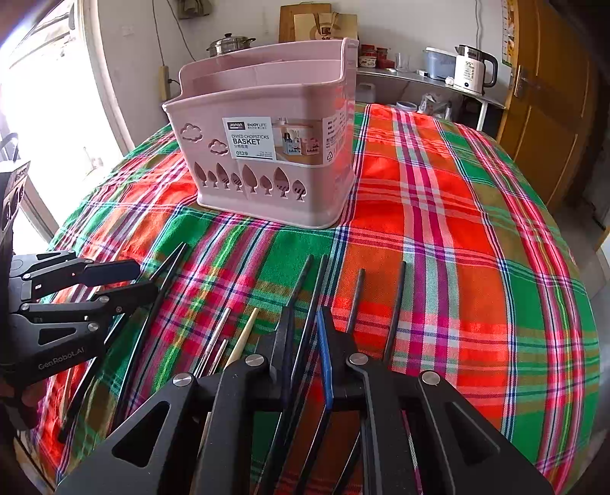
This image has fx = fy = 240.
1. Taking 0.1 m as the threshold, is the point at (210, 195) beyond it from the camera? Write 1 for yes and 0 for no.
1
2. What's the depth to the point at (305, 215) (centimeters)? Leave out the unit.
18.0
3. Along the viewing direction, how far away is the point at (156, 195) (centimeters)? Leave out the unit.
23.5
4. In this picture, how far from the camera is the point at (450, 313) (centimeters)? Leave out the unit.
12.5
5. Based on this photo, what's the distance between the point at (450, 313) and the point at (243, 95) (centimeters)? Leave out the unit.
18.7
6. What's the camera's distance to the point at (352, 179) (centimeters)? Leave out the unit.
21.6
